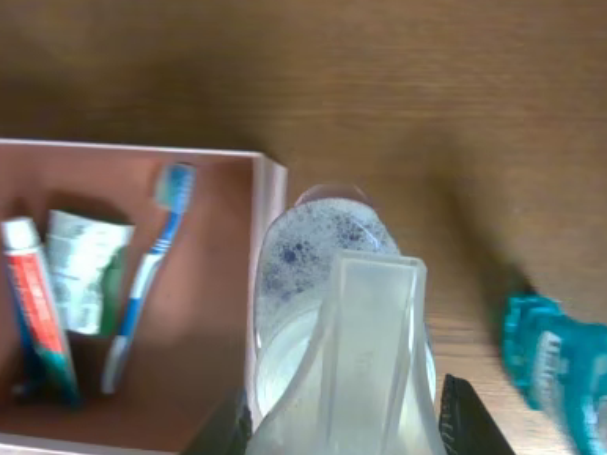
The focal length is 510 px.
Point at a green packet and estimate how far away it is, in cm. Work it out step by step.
Position in the image: (87, 241)
Endpoints: (73, 331), (92, 219)
Apparent size = sqrt((92 - 73)^2 + (331 - 219)^2) = 114 px
Actual size: about 8.3 cm
Depth = focal length * actual size / apparent size = 510 * 8.3 / 114 = 37.1 cm
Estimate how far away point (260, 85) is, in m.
0.389
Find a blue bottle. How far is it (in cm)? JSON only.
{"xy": [571, 361], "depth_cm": 26.1}
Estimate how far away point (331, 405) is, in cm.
7.7
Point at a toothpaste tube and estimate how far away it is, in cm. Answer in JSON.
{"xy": [24, 251], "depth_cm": 33.9}
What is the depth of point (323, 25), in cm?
38.5
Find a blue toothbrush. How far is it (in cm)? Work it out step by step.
Position in the image: (173, 189)
Endpoints: (115, 390), (181, 164)
Apparent size = sqrt((181 - 115)^2 + (390 - 164)^2) = 235 px
Actual size: about 18.4 cm
Depth = focal length * actual size / apparent size = 510 * 18.4 / 235 = 39.9 cm
